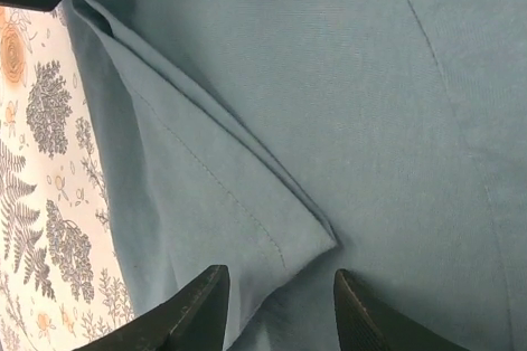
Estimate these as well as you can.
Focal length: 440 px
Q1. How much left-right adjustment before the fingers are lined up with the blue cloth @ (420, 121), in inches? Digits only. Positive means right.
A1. 1.5

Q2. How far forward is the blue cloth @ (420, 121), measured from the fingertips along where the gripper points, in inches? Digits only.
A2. 0.6

